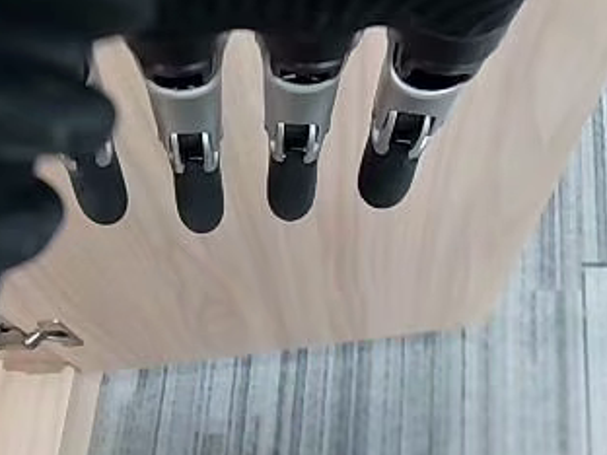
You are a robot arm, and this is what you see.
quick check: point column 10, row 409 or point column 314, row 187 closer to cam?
Point column 314, row 187
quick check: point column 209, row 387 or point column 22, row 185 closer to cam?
Point column 22, row 185
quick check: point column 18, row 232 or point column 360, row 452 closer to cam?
Point column 18, row 232
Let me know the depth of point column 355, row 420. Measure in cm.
About 65cm
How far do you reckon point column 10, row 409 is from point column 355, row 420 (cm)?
About 37cm
